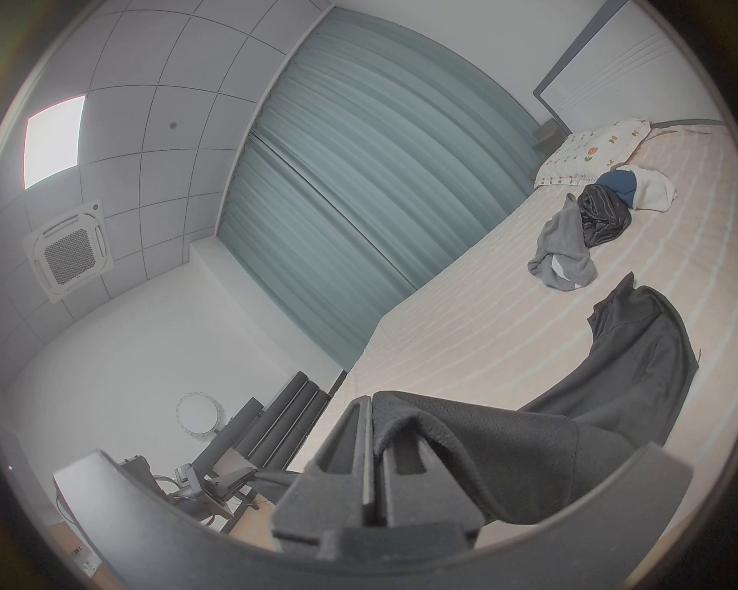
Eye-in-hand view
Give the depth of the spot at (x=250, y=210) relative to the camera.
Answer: 212 centimetres
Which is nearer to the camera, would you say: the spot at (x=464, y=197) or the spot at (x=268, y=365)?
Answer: The spot at (x=464, y=197)
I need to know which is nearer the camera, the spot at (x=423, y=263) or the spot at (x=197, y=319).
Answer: The spot at (x=423, y=263)
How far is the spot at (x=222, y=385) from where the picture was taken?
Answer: 193 centimetres
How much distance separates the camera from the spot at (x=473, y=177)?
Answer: 124 centimetres
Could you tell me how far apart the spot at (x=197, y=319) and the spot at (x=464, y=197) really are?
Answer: 328 centimetres
